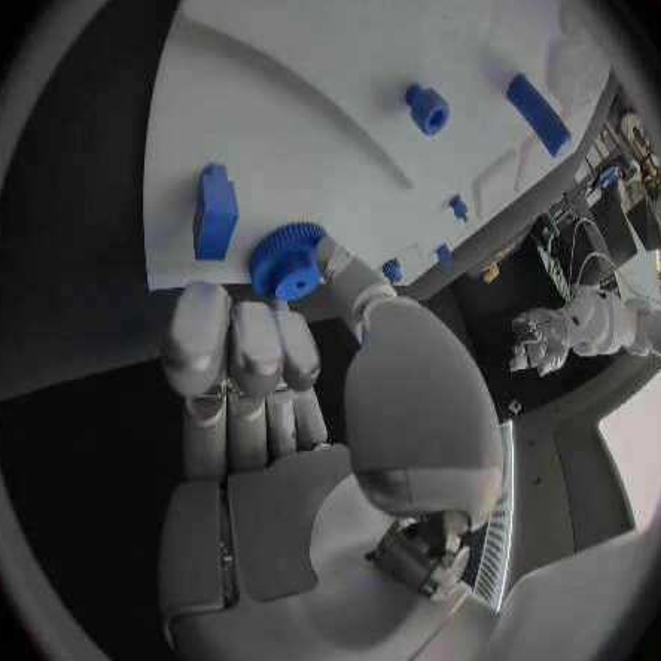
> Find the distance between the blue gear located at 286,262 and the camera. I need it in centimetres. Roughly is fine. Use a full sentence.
The distance from the camera to the blue gear located at 286,262 is 12 cm.
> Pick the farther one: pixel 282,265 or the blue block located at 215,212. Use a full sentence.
Of the two, pixel 282,265 and the blue block located at 215,212, the farther is pixel 282,265.
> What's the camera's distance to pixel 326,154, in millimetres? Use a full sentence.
The estimated depth of pixel 326,154 from the camera is 82 mm.
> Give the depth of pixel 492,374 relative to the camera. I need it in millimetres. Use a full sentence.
Seen from the camera, pixel 492,374 lies at a depth of 2242 mm.
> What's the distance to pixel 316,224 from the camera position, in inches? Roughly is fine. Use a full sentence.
The estimated depth of pixel 316,224 from the camera is 5 in.
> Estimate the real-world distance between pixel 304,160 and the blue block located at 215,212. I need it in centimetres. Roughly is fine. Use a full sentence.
The straight-line distance between pixel 304,160 and the blue block located at 215,212 is 5 cm.
